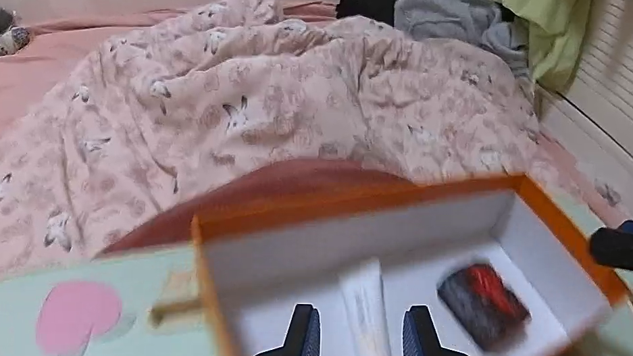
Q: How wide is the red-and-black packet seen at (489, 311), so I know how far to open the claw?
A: Looks like 3.8cm.
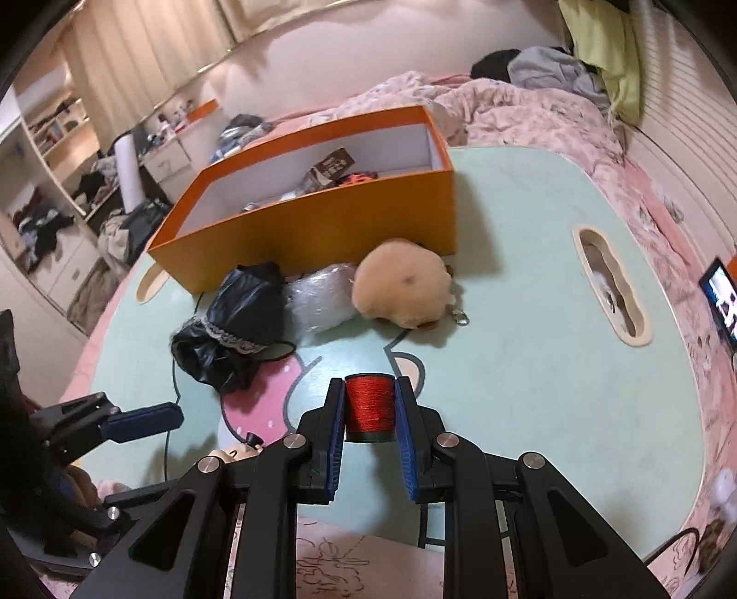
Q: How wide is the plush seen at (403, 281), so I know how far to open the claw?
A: Looks like 5.7cm.
